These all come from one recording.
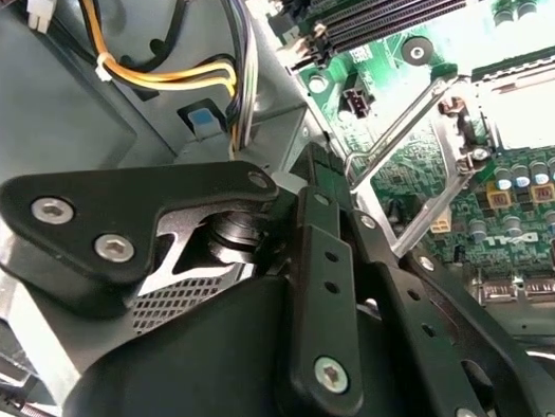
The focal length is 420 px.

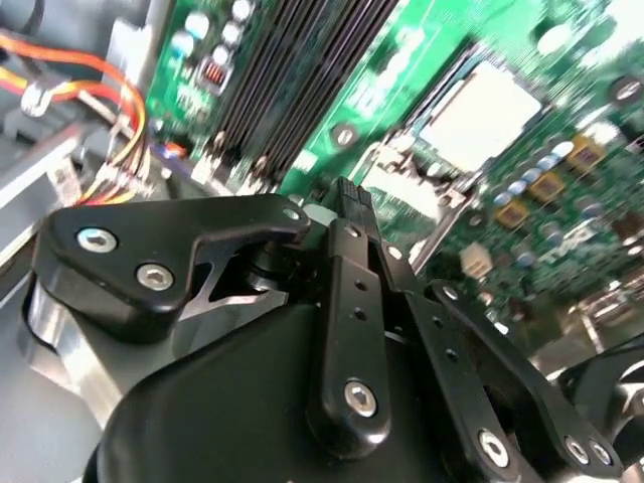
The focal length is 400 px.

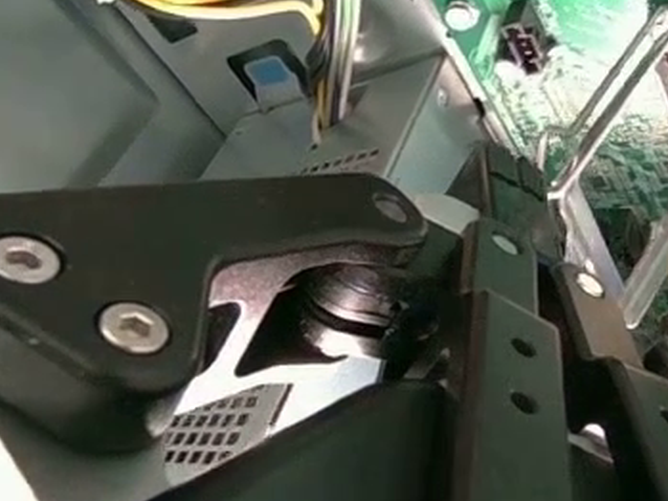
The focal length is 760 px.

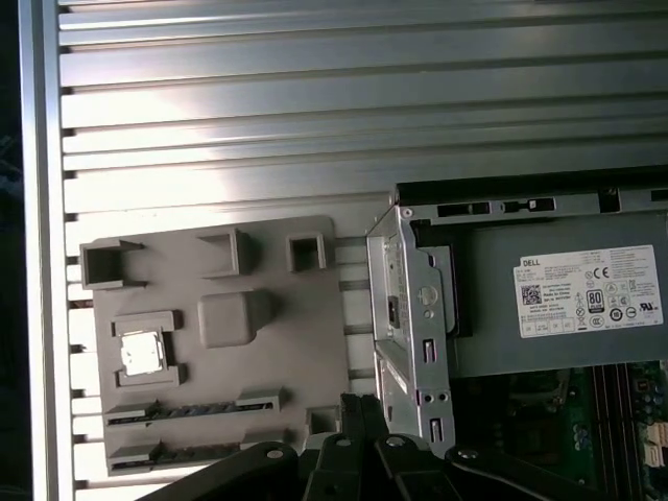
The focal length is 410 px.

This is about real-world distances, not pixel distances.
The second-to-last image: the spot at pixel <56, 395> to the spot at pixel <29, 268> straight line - 1.3 cm
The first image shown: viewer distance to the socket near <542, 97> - 15.1 cm
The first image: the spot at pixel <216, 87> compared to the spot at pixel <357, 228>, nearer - The spot at pixel <357, 228>
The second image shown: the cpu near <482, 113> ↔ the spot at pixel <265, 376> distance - 13.3 cm
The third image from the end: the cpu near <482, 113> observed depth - 15.2 cm
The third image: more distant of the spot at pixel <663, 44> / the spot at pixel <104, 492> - The spot at pixel <663, 44>
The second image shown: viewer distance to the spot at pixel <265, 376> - 6.7 cm
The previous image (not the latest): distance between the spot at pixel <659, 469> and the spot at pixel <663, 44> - 12.9 cm
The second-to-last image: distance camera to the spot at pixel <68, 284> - 8.0 cm
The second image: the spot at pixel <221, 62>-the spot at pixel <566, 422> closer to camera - The spot at pixel <566, 422>
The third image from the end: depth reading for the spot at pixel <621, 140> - 15.7 cm
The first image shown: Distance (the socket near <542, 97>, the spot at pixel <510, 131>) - 1.8 cm
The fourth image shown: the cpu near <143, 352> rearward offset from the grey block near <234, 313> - 12.3 cm
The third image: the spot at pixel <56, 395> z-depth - 7.4 cm
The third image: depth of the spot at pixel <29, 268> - 7.9 cm
